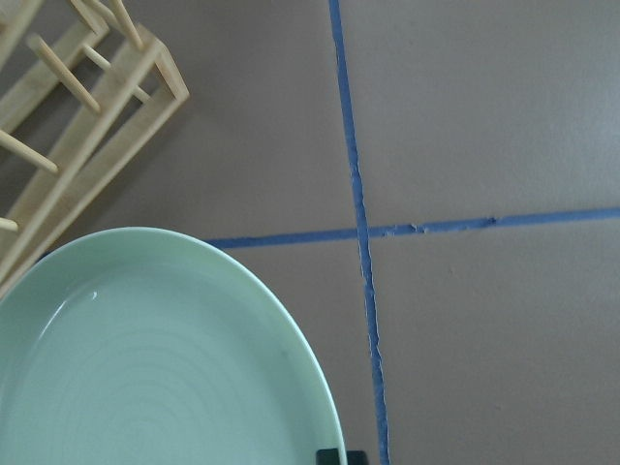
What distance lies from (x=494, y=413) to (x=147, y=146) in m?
0.395

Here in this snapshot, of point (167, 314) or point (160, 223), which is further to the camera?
point (160, 223)

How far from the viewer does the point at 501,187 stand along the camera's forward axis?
1.392 ft

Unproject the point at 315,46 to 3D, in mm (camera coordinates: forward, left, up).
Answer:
(448, -5, 188)

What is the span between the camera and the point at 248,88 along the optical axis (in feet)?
1.439

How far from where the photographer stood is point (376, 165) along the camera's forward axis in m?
0.428

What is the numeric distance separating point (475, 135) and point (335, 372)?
0.850 feet

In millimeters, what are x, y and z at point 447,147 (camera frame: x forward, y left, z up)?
(431, -131, 83)

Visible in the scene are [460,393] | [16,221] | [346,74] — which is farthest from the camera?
[346,74]

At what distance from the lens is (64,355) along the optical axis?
20.7cm

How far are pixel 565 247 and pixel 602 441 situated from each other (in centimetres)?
17.2

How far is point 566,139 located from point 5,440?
1.595ft

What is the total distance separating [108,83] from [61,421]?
0.788ft

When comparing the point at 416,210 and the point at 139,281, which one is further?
the point at 416,210

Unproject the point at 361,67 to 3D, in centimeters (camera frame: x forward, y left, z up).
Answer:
(44.4, -5.1, 16.5)

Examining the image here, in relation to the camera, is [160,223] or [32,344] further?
[160,223]

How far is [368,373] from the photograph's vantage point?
393mm

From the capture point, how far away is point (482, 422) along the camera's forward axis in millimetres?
386

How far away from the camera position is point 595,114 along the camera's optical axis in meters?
0.438

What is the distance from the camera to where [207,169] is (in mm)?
425

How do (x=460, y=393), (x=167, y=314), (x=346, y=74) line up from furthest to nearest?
(x=346, y=74), (x=460, y=393), (x=167, y=314)

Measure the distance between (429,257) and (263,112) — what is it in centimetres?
20.9

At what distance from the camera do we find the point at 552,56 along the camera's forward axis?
0.448 m
